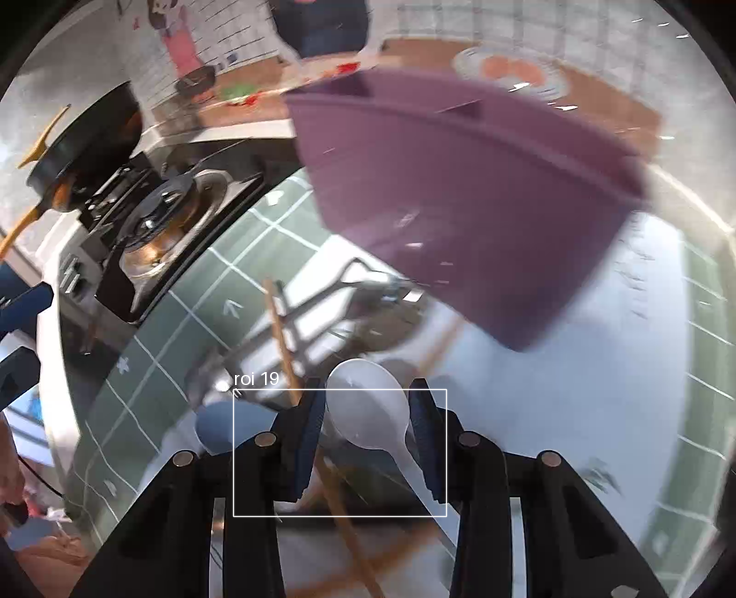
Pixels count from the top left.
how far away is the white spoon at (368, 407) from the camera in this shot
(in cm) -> approx. 14.3 centimetres
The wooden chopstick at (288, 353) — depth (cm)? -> approx. 16.2 centimetres
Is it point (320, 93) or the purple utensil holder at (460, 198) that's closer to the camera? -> the purple utensil holder at (460, 198)
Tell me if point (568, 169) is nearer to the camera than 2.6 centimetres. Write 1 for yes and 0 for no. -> 0
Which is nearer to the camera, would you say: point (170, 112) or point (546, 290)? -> point (546, 290)
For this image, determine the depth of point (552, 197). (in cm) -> approx. 7.2 centimetres
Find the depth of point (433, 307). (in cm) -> approx. 16.7 centimetres
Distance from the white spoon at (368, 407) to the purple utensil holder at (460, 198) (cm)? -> approx. 11.0 centimetres
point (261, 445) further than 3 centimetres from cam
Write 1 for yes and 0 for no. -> 1
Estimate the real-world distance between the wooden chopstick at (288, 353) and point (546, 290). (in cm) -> approx. 14.1 centimetres
